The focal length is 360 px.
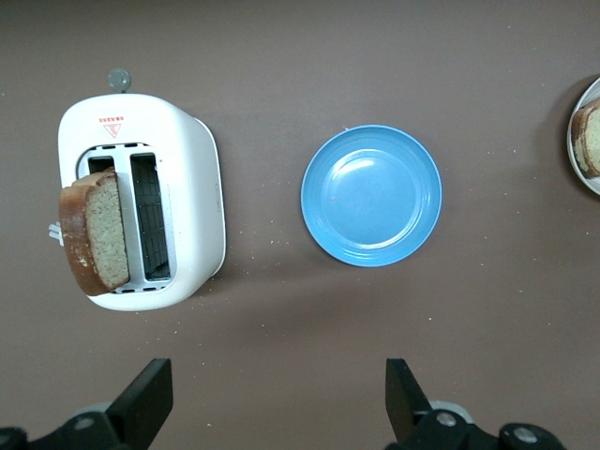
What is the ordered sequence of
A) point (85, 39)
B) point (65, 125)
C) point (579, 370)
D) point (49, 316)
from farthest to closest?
point (579, 370) > point (49, 316) > point (85, 39) > point (65, 125)

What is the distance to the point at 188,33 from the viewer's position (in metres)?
0.50

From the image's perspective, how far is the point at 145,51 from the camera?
496 mm

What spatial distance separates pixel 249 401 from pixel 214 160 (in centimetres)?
37.0

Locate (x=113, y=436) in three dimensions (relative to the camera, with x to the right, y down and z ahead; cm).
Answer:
(-5.1, 5.6, 9.7)

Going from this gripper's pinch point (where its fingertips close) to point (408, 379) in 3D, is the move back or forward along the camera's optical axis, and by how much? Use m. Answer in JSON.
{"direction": "back", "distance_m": 0.036}

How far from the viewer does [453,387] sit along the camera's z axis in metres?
0.57

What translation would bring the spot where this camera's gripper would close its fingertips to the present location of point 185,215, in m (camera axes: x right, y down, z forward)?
(-0.109, -0.076, 0.202)

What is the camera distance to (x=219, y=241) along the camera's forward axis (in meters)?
0.48

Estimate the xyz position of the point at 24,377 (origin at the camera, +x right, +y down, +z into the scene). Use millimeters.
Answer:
(-420, 224, 544)

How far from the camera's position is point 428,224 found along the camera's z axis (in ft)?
1.70

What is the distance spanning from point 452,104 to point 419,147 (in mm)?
89

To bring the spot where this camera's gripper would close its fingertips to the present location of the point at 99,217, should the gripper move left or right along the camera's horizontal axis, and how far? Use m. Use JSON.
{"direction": "left", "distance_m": 0.168}

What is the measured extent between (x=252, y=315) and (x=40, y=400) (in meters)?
0.35

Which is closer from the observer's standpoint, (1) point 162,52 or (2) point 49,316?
(1) point 162,52

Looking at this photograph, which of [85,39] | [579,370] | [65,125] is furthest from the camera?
[579,370]

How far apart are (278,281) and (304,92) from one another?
27.6cm

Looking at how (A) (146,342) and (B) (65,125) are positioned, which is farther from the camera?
(A) (146,342)

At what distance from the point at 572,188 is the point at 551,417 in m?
0.37

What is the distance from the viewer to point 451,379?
57.1 centimetres

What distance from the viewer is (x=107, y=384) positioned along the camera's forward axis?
551mm

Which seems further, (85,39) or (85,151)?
(85,39)

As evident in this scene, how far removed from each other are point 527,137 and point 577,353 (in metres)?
0.35

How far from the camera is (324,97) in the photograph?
0.51 m

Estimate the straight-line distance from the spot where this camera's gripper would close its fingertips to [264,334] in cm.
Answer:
40.2

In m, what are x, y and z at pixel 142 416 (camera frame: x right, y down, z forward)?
(-0.055, 0.064, 0.124)

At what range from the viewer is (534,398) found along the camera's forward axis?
0.58m
